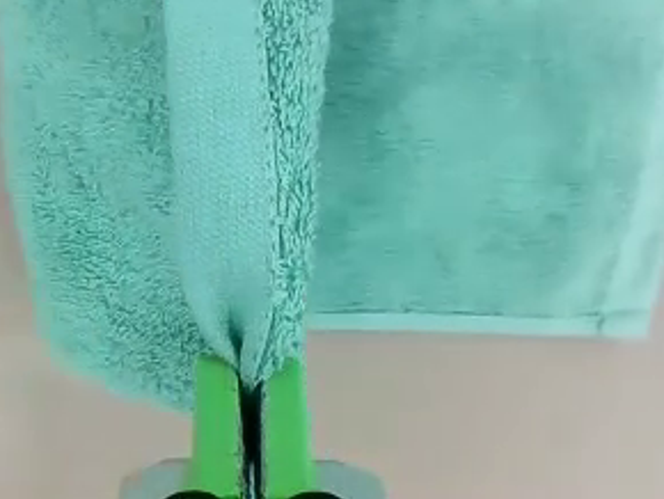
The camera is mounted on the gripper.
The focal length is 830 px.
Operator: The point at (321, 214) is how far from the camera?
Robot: 24.4cm
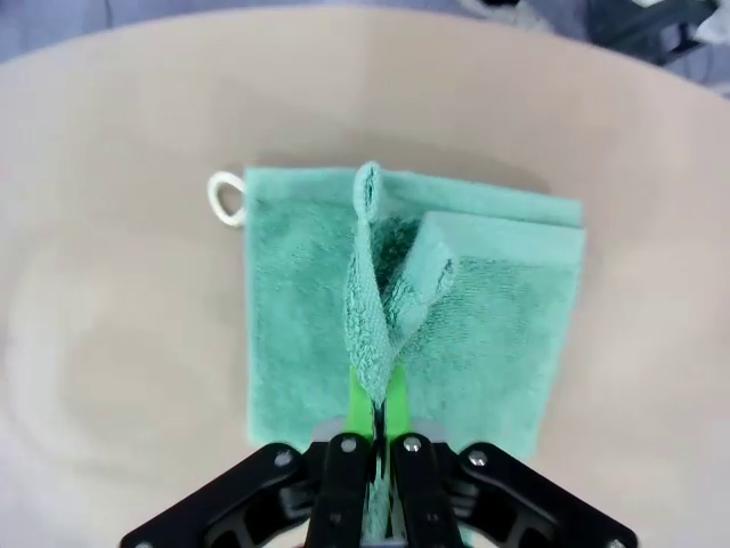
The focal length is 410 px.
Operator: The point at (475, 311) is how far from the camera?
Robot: 19.5cm
